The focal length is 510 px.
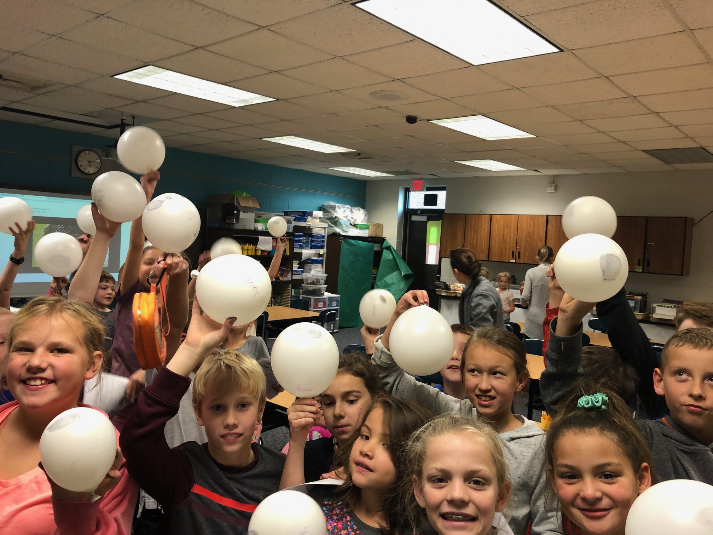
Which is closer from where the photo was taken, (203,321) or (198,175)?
(203,321)

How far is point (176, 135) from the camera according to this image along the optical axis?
5.88 meters

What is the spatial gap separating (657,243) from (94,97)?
665 cm

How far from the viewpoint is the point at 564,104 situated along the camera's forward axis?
379 centimetres

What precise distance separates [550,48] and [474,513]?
2.52 meters

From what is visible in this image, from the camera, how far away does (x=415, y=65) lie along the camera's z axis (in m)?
3.14

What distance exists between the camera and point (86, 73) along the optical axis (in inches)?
142

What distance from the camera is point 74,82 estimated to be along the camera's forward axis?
3865mm

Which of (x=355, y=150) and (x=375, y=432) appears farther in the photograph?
(x=355, y=150)

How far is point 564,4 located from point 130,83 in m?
3.08

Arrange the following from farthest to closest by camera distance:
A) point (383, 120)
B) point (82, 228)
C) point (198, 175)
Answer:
point (198, 175)
point (383, 120)
point (82, 228)

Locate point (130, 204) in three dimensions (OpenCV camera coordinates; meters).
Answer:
(-0.83, -0.23, 1.87)

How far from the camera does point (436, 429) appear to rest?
125cm

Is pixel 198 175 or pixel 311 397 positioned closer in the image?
pixel 311 397

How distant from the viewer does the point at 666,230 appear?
6551 mm

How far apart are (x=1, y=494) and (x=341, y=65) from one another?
112 inches

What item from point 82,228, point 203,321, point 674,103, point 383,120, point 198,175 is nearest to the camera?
point 203,321

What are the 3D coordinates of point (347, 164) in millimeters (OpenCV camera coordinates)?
(-130, -1542, 7617)

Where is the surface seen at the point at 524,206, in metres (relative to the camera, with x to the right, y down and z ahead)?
(2.61, -0.94, 7.88)

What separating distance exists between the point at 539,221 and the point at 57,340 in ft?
23.9

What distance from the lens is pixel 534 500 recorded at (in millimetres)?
1382

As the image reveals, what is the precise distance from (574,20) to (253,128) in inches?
141

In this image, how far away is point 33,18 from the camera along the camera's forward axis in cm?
268
